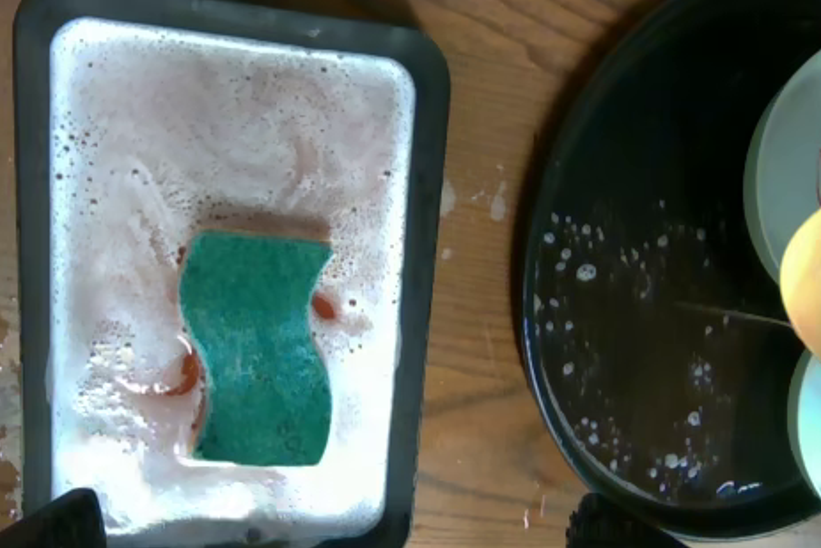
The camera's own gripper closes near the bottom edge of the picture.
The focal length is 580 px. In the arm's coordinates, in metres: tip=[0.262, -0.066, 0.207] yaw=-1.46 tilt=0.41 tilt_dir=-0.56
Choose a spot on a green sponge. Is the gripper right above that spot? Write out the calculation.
Green sponge: pixel (259, 355)
Spot straight below the gripper: (235, 335)
Offset right in the picture ~ 0.011 m
Offset up in the picture ~ -0.010 m
Picture right, in the arm's axes = (cos(yaw), sin(yaw)) = (cos(-1.46), sin(-1.46)) = (0.111, -0.994)
Picture up, in the arm's axes = (-sin(yaw), cos(yaw)) = (0.994, 0.111)
Move = offset right * picture right + offset up * picture up = 0.011 * (0.111, -0.994) + (-0.010) * (0.994, 0.111) = (-0.009, -0.012) m
Goal = tip + move = (0.262, -0.066) + (-0.009, -0.012) = (0.253, -0.078) m
Distance to move = sqrt((-0.009)**2 + (-0.012)**2) = 0.015 m
Lined up (within 0.02 m)? 0.015 < 0.02, so yes
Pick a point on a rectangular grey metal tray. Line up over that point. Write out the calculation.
Rectangular grey metal tray: pixel (34, 265)
Spot straight below the gripper: (235, 335)
Offset right in the picture ~ -0.087 m
Offset up in the picture ~ 0.033 m
Picture right, in the arm's axes = (cos(yaw), sin(yaw)) = (cos(-1.46), sin(-1.46)) = (0.111, -0.994)
Picture up, in the arm's axes = (-sin(yaw), cos(yaw)) = (0.994, 0.111)
Move = offset right * picture right + offset up * picture up = -0.087 * (0.111, -0.994) + 0.033 * (0.994, 0.111) = (0.023, 0.090) m
Goal = tip + move = (0.262, -0.066) + (0.023, 0.090) = (0.285, 0.024) m
Distance to move = sqrt(0.023**2 + 0.090**2) = 0.093 m
Lined up already (within 0.02 m)? 0.093 >= 0.02, so no
